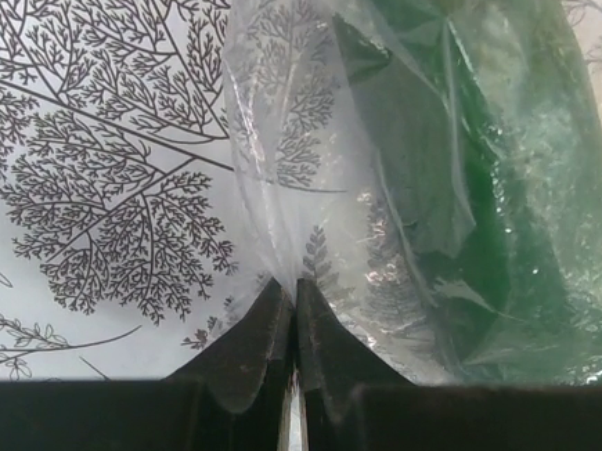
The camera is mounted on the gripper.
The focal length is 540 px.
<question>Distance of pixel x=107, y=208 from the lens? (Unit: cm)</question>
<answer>~14.4 centimetres</answer>
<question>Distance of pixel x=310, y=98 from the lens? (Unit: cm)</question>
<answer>~13.6 centimetres</answer>
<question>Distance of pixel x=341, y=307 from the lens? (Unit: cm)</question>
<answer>~15.8 centimetres</answer>
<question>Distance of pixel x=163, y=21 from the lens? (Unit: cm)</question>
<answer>~12.6 centimetres</answer>
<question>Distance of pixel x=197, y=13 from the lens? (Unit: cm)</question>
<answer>~12.5 centimetres</answer>
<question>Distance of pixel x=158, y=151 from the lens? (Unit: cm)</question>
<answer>~13.8 centimetres</answer>
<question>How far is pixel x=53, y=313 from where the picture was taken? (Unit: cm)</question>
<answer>~15.7 centimetres</answer>
